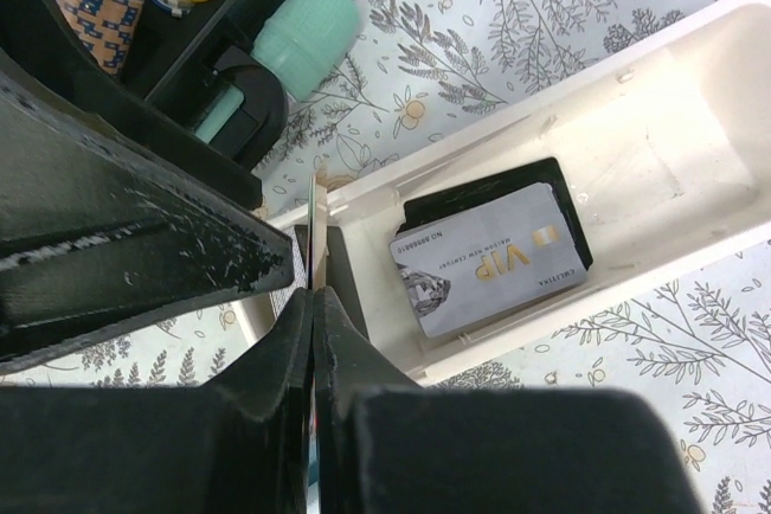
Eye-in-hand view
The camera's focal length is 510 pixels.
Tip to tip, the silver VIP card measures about 8.7 cm.
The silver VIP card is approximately 5.4 cm in width.
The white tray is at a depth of 26.6 cm.
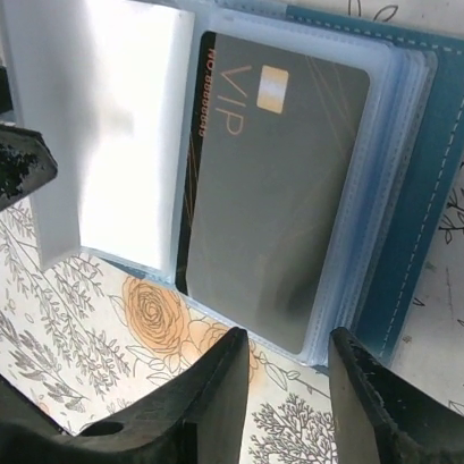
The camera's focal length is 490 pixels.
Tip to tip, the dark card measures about 8.3 cm.
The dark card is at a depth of 13.1 cm.
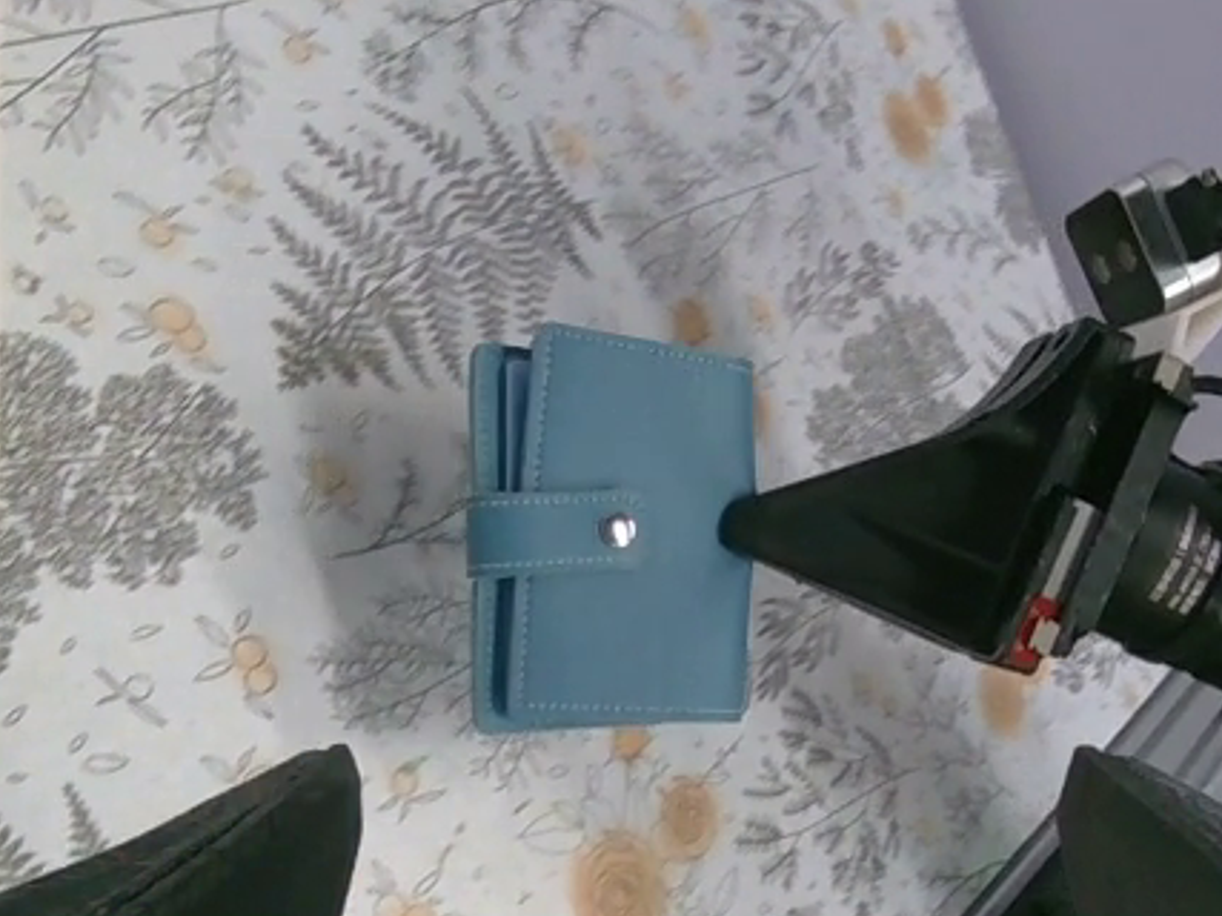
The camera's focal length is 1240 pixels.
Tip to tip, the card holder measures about 10.5 cm.
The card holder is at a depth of 33.3 cm.
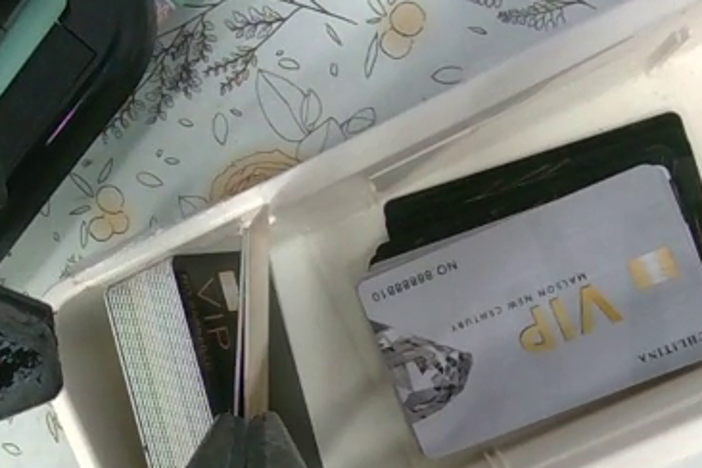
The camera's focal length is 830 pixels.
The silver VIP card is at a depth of 22.5 cm.
